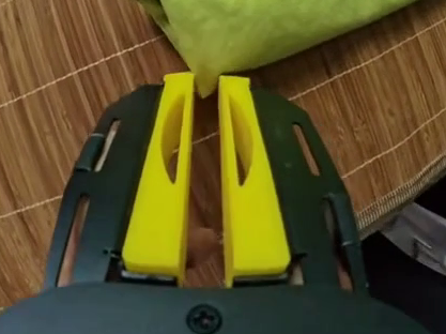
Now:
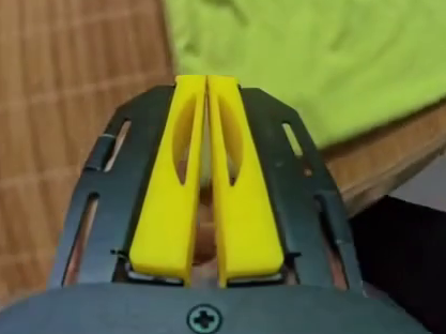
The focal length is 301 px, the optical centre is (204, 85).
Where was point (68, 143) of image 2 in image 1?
[38, 155]
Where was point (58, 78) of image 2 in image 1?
[10, 76]
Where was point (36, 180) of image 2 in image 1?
[13, 214]
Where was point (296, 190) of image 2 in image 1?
on the gripper
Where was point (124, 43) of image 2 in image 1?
[88, 8]
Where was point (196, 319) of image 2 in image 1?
on the gripper
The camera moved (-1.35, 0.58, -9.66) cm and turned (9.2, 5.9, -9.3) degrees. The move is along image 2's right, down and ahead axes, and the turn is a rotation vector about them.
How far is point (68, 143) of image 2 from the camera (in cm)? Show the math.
Match in image 1: (38, 155)
Lens distortion: too large to triangulate
Estimated depth: about 25.8 cm
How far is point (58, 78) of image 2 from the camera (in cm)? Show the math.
Match in image 1: (10, 76)
Lens distortion: too large to triangulate
Estimated depth: about 26.7 cm
